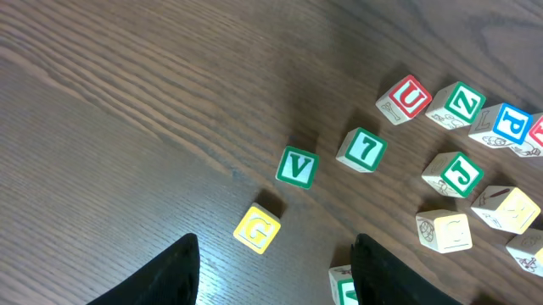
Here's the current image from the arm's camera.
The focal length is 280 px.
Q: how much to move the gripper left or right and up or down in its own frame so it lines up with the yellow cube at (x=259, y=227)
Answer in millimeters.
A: 11 millimeters to the left, 84 millimeters down
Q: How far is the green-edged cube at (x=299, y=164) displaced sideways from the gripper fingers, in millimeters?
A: 22 millimeters to the right
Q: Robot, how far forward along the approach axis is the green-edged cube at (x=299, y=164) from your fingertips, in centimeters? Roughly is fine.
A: approx. 13 centimeters
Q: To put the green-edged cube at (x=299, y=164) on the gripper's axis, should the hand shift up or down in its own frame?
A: down
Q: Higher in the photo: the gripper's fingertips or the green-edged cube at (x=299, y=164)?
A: the green-edged cube at (x=299, y=164)
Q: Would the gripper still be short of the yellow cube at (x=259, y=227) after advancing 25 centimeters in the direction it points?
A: no
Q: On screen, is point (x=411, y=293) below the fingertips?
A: yes
